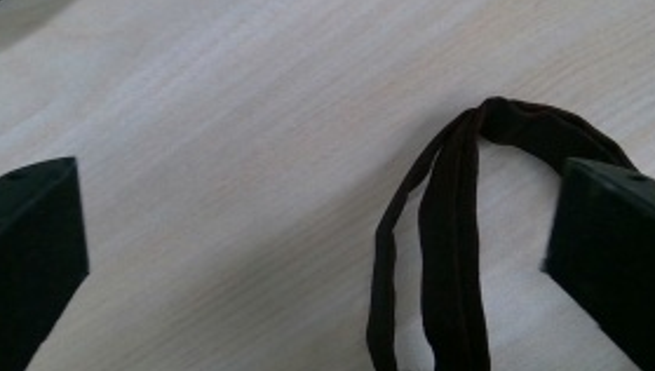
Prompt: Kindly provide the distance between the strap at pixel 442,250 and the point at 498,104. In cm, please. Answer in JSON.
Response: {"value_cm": 4.0}

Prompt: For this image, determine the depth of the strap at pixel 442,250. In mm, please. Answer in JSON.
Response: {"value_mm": 115}

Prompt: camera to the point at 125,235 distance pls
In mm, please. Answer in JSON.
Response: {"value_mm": 135}

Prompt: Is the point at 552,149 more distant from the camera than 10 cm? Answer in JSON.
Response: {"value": true}

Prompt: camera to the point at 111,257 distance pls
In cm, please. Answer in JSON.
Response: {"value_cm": 13.4}

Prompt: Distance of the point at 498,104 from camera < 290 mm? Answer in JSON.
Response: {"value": true}

